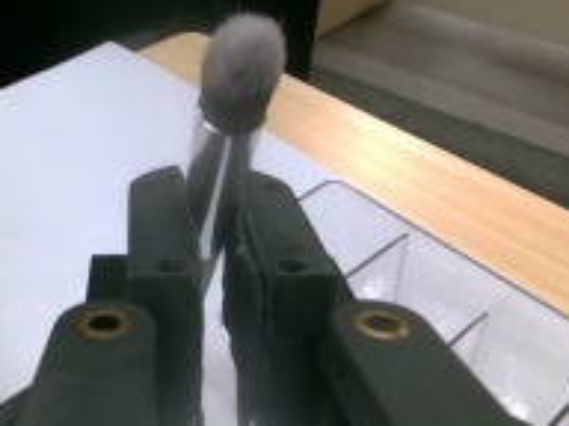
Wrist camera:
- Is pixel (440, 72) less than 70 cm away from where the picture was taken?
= no
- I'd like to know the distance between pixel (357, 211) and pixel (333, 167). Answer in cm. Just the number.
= 21
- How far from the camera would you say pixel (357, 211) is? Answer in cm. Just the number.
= 30
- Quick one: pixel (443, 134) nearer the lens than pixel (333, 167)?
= no
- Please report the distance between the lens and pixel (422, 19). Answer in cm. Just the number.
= 200
